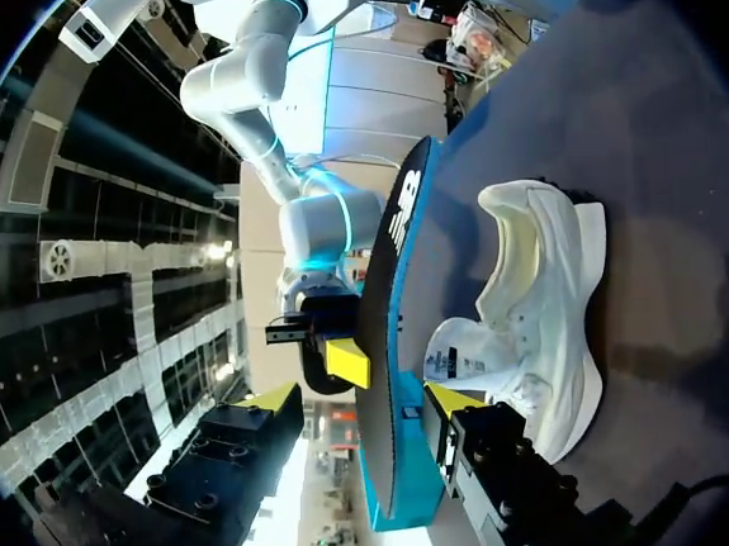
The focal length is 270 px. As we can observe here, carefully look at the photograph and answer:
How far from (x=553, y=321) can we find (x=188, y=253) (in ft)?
21.479

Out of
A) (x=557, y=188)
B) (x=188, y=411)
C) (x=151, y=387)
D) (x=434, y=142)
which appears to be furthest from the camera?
(x=188, y=411)

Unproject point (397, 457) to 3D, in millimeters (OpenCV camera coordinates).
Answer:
(19, 106, 127)

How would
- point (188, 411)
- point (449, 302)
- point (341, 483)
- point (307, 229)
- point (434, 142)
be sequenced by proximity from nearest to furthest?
point (434, 142) → point (307, 229) → point (449, 302) → point (341, 483) → point (188, 411)

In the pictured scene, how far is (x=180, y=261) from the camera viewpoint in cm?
492.1

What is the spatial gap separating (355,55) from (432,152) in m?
2.765

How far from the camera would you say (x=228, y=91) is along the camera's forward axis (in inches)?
12.65

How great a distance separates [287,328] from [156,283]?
5.655 m

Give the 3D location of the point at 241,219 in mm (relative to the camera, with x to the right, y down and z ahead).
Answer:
(-1060, -468, 2117)

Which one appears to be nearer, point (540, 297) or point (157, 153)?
point (540, 297)

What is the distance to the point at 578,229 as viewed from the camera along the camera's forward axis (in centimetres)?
18.0

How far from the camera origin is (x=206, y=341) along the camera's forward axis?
5.776 m

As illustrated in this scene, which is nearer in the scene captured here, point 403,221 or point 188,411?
point 403,221

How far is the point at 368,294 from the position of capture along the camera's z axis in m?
0.172

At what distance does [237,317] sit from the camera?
622.4 centimetres

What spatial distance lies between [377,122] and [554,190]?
231.8cm

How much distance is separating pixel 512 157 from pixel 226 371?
744.7cm

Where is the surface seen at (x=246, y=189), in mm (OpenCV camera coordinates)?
(-1004, -724, 2061)

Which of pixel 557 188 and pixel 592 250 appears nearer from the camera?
pixel 592 250

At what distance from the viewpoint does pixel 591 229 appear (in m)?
0.178

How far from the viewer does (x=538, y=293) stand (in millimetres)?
169

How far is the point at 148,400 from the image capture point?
3.587 meters
